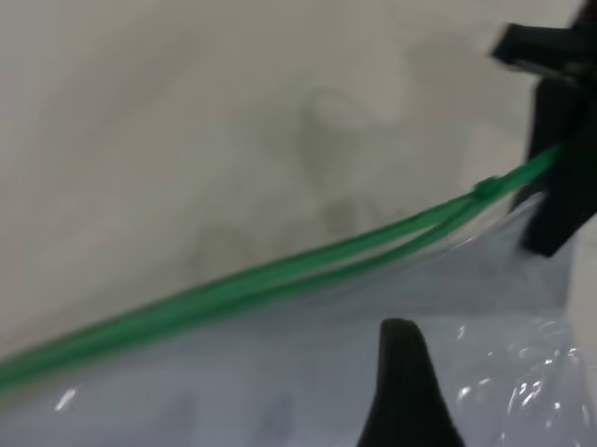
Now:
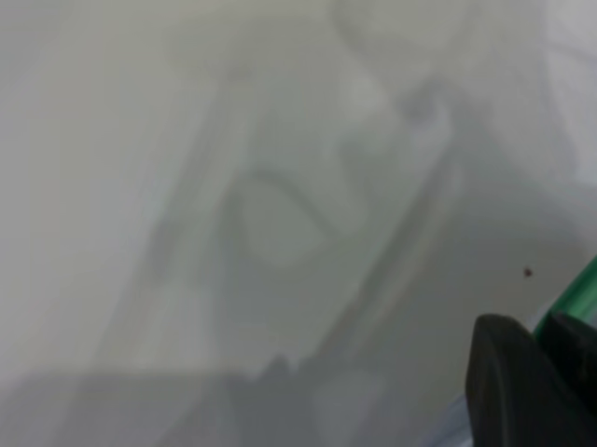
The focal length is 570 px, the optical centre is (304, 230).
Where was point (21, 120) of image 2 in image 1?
[50, 143]
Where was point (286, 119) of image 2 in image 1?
[234, 176]
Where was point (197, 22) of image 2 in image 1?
[186, 101]
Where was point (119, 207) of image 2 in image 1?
[102, 212]
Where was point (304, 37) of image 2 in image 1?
[260, 124]
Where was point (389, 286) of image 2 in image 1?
[281, 304]
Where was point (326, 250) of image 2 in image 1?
[241, 270]
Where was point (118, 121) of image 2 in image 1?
[115, 155]
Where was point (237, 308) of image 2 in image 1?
[167, 296]
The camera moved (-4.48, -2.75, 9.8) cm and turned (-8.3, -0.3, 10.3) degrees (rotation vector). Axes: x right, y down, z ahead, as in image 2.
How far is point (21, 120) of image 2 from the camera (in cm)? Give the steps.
Match in image 1: (50, 143)
Lens distortion: small
With the camera's turn undone = (50, 143) rotated by (8.3, 0.3, -10.3) degrees = (27, 105)
Parallax in y = 105 − 120 = -15 px
Pixels from centre = 105 − 230 = -125 px
Depth = (focal length × move down − pixels from centre × move ahead) / parallax = (570 × (-2.75) − (-125) × 9.8) / (-15) = (-1567.5 − (-1225)) / (-15) = -342.5 / (-15) = 22.8 cm
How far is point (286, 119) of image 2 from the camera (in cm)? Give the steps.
Match in image 1: (234, 176)
Lens distortion: small
With the camera's turn undone = (234, 176) rotated by (8.3, 0.3, -10.3) degrees = (219, 105)
Parallax in x = 219 − 286 = -67 px
Pixels from centre = 219 − 304 = -85 px
Depth = (focal length × move right − pixels from centre × move ahead) / parallax = (570 × (-4.48) − (-85) × 9.8) / (-67) = (-2553.6 − (-833)) / (-67) = -1720.6 / (-67) = 25.7 cm
